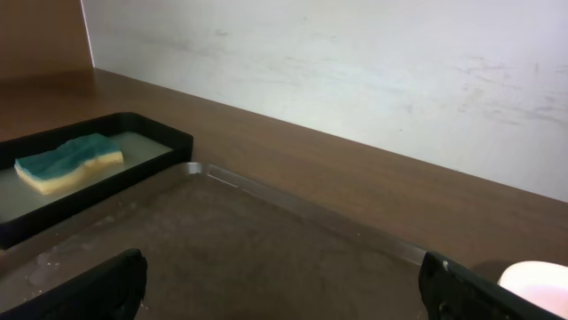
Question: So how far away from us is the spot at pixel (77, 204) in this picture?
Answer: 331 mm

Question: Give me the range from the camera to the spot at pixel (289, 108).
Answer: 688 mm

Question: How far does the camera sit from the spot at pixel (478, 241)?
Answer: 387 mm

